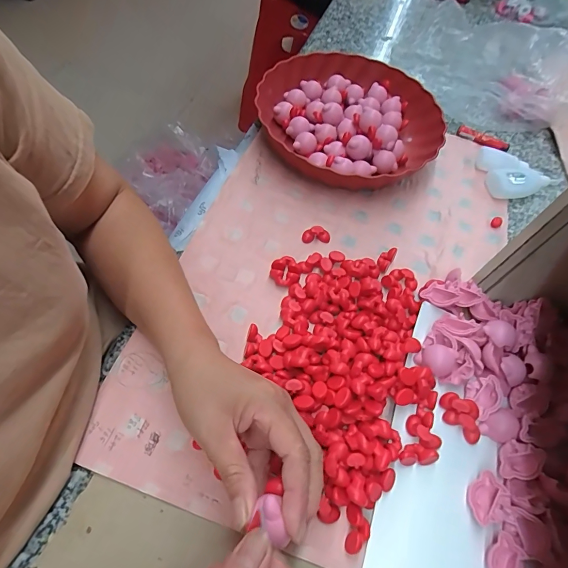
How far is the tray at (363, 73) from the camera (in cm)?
49.8
